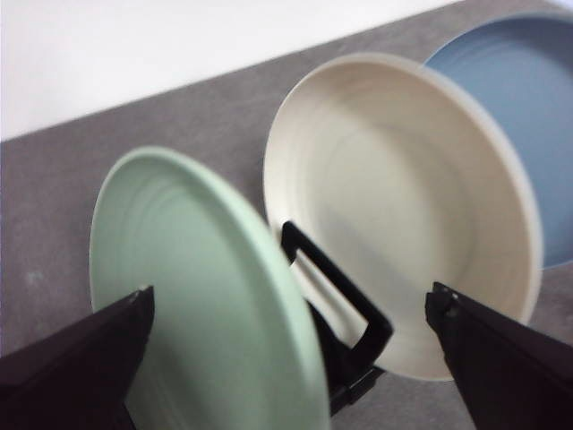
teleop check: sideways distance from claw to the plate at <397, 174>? It comes to 6.7 centimeters to the right.
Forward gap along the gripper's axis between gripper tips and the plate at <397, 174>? About 13.9 centimeters, forward only.
